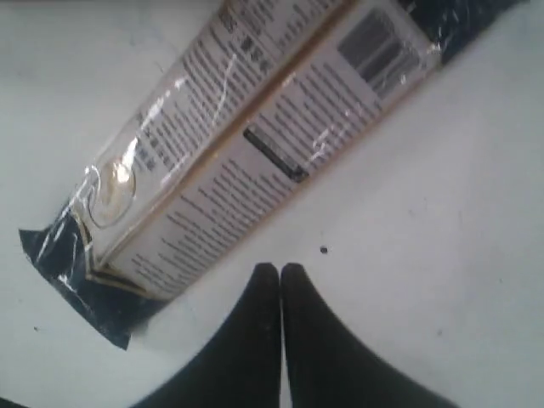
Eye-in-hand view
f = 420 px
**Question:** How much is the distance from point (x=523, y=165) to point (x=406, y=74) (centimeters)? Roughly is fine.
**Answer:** Roughly 7 cm

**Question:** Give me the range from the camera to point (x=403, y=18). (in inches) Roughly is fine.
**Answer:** Roughly 7 in

